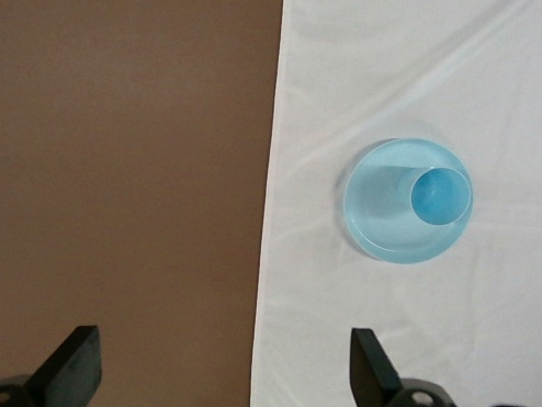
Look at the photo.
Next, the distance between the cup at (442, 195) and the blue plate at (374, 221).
3.9 inches
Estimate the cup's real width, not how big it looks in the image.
2.5 inches
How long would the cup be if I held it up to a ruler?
5.4 inches
